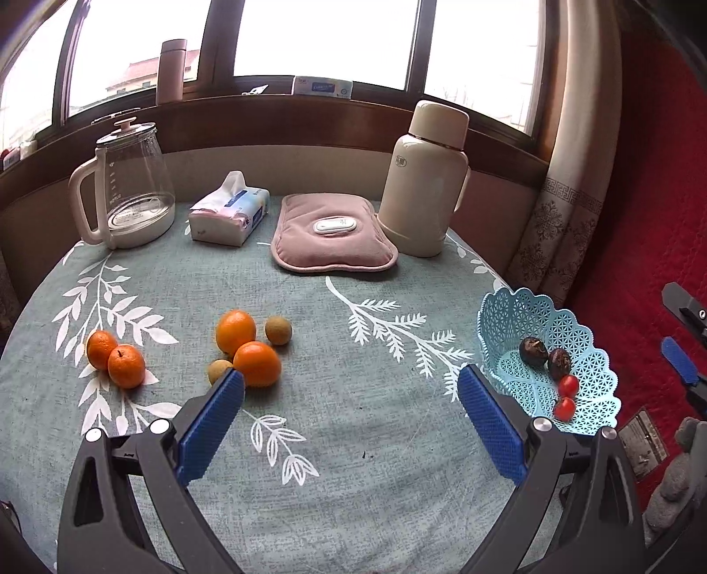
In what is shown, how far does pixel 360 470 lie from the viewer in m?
0.171

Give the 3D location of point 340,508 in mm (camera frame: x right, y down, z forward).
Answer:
(-7, 151, 145)

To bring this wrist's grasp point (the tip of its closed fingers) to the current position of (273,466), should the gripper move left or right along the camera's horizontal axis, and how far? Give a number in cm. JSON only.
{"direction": "left", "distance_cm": 5.6}

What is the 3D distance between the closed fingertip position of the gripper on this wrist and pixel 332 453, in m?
0.101

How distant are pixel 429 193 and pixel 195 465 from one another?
0.408 meters

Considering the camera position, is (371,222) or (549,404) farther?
(371,222)

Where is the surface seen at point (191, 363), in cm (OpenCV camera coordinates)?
(-14.8, 6.7, 21.6)

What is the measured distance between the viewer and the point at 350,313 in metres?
0.298

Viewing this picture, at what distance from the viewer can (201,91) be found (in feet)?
1.534

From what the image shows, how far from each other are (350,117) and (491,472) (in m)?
0.644

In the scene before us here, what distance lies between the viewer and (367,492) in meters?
0.156

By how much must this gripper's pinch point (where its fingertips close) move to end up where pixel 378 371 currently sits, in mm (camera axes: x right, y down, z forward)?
(26, 40, 116)

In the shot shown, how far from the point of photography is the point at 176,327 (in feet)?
0.792

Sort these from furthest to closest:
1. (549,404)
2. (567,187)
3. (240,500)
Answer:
(567,187), (549,404), (240,500)

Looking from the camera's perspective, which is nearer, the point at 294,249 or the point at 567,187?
the point at 294,249

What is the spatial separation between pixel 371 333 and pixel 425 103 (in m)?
0.331

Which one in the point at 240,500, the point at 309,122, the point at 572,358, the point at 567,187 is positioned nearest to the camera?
the point at 240,500

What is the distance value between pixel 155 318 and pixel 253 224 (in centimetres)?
21.7

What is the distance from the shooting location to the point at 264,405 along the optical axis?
20.2cm

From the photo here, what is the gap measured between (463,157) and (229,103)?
1.521 ft

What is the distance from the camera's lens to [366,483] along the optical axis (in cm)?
16.2

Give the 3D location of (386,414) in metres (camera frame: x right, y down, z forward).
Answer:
(0.030, 0.103, 0.210)

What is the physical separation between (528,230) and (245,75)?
1.022m

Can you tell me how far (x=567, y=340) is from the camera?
0.905 ft

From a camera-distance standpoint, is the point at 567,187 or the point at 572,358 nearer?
the point at 572,358

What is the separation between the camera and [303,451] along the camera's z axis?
6.96 inches

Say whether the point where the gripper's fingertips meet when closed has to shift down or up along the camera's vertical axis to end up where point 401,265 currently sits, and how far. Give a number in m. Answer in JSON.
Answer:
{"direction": "up", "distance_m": 0.073}
